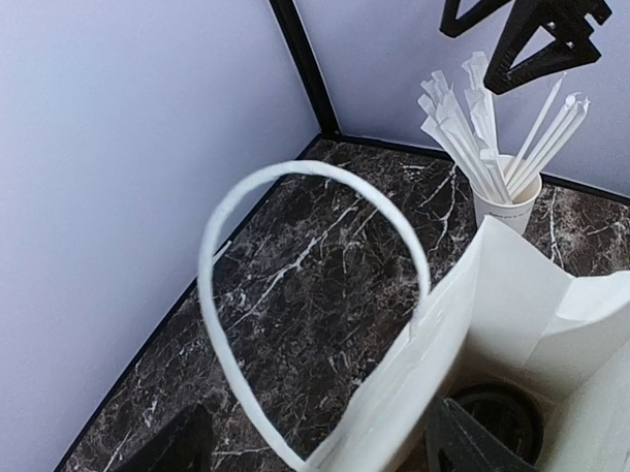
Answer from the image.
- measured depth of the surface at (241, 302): 524 millimeters
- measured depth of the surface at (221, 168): 596 millimeters
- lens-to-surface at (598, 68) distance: 348 millimeters
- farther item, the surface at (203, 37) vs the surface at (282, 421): the surface at (203, 37)
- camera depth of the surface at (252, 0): 532 millimeters
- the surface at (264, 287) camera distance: 527 millimeters
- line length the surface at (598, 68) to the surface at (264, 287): 596 millimeters
